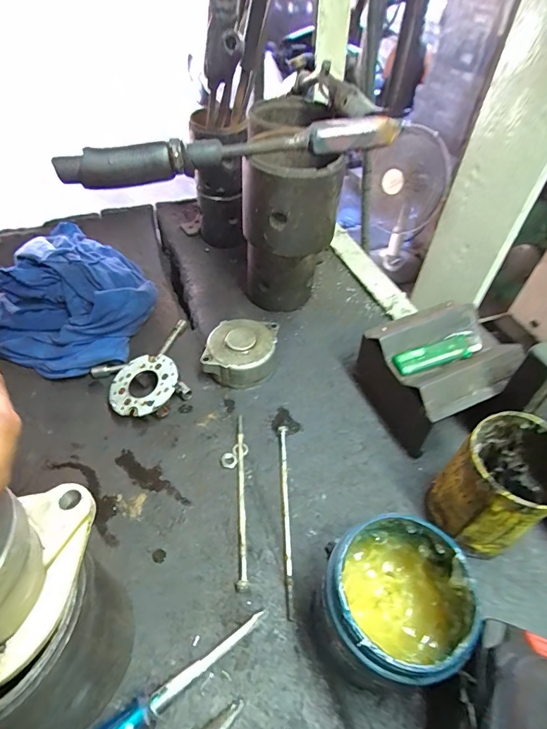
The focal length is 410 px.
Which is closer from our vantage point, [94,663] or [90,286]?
[94,663]

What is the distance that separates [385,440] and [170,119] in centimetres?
71.9

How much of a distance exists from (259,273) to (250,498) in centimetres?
27.6

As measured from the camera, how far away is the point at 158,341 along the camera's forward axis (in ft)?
1.81

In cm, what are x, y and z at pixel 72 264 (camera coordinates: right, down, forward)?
(-25.1, -12.6, 51.1)

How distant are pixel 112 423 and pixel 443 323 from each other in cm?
36.5

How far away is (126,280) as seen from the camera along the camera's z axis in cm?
54.2

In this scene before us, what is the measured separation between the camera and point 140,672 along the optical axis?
296 mm

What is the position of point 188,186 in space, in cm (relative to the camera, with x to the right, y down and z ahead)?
(-14.6, -30.5, 70.1)

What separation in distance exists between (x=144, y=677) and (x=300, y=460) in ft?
0.69

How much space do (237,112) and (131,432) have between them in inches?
16.09

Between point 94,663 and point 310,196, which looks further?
point 310,196

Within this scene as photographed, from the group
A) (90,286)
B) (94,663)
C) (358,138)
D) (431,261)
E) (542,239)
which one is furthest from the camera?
(542,239)

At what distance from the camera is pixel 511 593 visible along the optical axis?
335 mm

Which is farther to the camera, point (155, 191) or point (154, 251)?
point (155, 191)

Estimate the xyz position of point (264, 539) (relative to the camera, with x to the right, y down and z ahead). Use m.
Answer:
(-0.008, 0.154, 0.359)

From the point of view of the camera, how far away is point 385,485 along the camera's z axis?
39.2 centimetres

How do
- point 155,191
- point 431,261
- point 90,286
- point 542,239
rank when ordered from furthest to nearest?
point 542,239 > point 155,191 > point 431,261 > point 90,286

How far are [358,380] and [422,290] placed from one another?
31.6cm

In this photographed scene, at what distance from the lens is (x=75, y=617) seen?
0.715 ft

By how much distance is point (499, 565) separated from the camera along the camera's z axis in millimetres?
348

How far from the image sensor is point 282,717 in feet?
0.93

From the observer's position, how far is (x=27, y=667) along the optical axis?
0.20 metres
